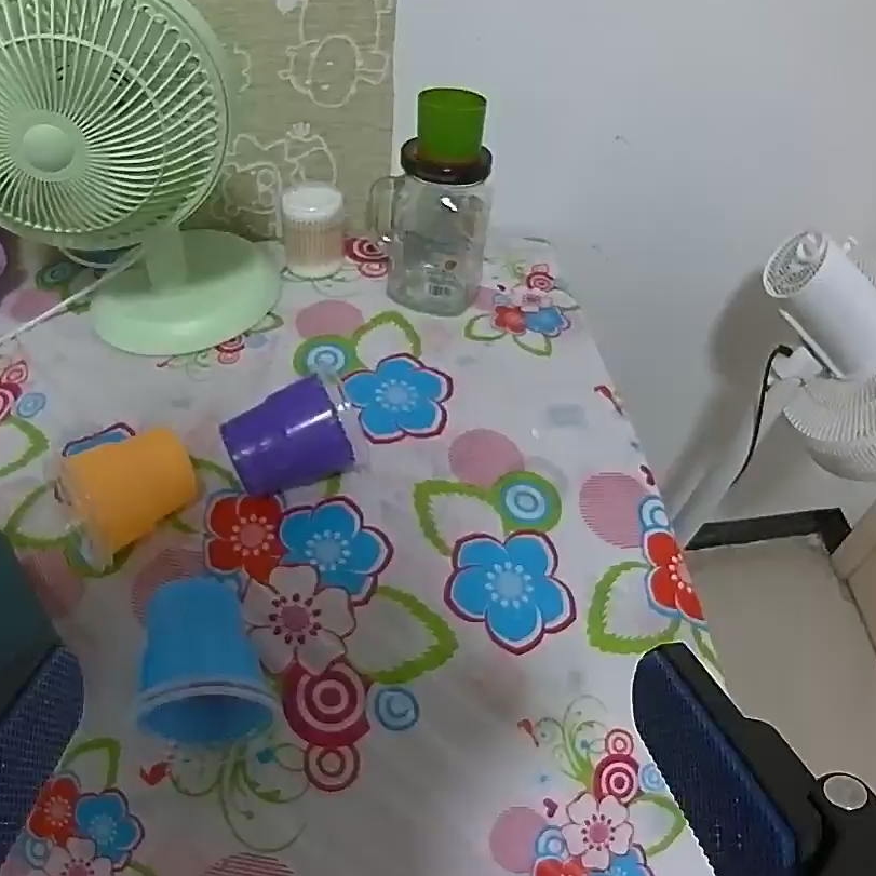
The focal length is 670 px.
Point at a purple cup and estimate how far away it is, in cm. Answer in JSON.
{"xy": [298, 438], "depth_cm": 41.0}
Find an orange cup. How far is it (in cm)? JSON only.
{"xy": [124, 486], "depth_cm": 38.2}
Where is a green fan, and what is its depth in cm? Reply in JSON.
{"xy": [77, 92], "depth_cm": 32.6}
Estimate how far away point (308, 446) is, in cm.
41.2
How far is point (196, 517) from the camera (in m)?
0.437
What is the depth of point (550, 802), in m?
0.314
